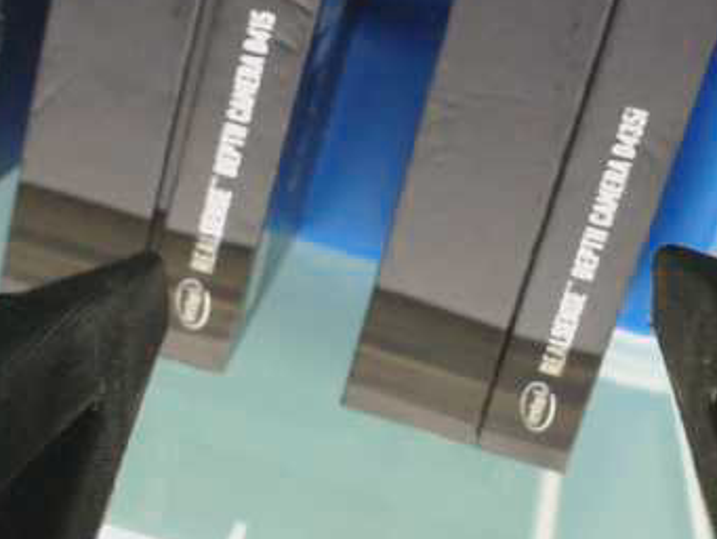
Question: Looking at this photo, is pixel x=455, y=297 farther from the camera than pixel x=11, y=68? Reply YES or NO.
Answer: NO.

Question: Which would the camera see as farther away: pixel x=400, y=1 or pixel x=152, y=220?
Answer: Pixel x=400, y=1.

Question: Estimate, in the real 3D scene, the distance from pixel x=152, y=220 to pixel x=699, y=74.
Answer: About 12.1 centimeters.

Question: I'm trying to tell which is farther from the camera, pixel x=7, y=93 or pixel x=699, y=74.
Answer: Pixel x=7, y=93.

